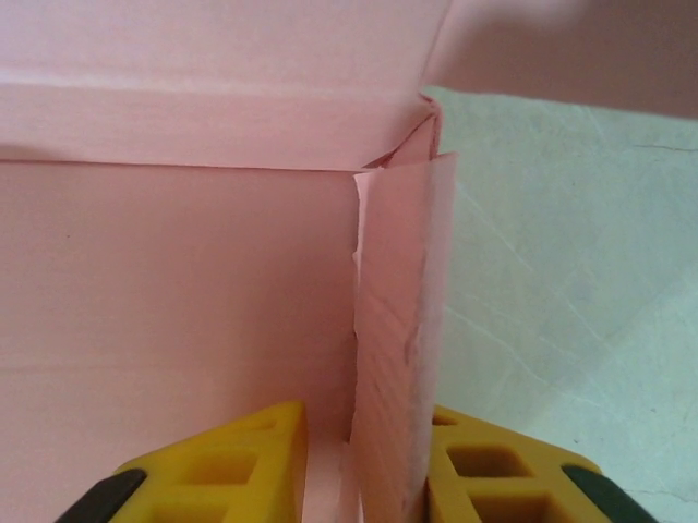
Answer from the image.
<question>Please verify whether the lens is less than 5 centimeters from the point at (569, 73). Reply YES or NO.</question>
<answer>NO</answer>
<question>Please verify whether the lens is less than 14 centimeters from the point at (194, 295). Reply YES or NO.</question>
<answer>YES</answer>
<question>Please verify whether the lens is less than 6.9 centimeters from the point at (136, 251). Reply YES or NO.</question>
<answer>NO</answer>
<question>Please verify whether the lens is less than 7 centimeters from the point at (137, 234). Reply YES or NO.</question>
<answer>NO</answer>
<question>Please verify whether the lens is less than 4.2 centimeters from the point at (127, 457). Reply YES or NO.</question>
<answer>NO</answer>
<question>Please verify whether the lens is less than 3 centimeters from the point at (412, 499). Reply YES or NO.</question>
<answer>NO</answer>
